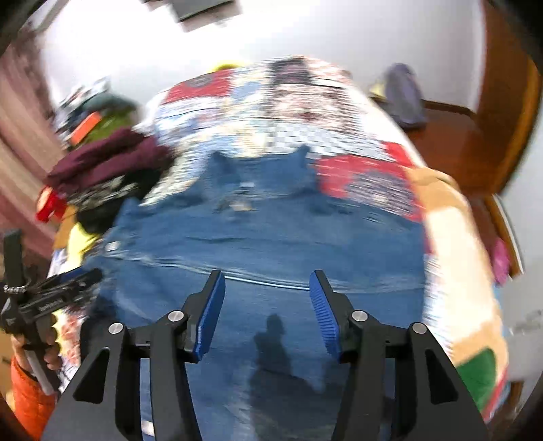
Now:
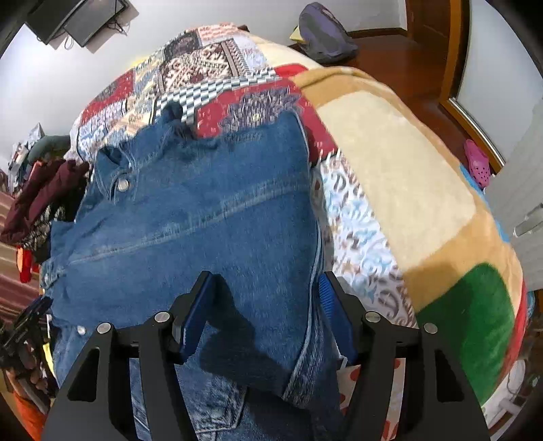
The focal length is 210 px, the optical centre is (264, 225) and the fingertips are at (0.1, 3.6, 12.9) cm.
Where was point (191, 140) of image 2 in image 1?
[318, 192]
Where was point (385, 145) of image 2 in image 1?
[463, 263]
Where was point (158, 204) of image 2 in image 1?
[287, 247]
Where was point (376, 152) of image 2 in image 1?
[457, 266]
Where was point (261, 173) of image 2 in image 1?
[395, 265]
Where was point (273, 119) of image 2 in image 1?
[395, 208]
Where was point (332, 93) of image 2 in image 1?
[437, 202]
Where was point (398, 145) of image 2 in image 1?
[468, 263]
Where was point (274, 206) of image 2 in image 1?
[399, 296]
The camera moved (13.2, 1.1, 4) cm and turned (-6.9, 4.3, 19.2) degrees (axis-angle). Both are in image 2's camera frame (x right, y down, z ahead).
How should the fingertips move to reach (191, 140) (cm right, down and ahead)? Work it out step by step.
In image 1: (318, 192)
Lens distortion: too large to triangulate
Depth by eye ≈ 24.3 cm
Right of the camera ≈ -9.3 cm
Down from the camera ≈ -11.0 cm
Offset = (right, down, depth) − fingertips = (-9.3, -11.0, 24.3) − (0.1, 3.6, 12.9) = (-9.4, -14.6, 11.4) cm
Would closing now pinch that exact spot? no
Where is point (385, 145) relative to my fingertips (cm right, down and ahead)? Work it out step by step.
In image 1: (463, 263)
Lens distortion: too large to triangulate
Depth by eye ≈ 15.7 cm
Right of the camera ≈ 10.9 cm
Down from the camera ≈ -7.2 cm
Offset = (right, down, depth) − fingertips = (10.9, -7.2, 15.7) − (0.1, 3.6, 12.9) = (10.8, -10.8, 2.8) cm
Would closing now pinch that exact spot? no
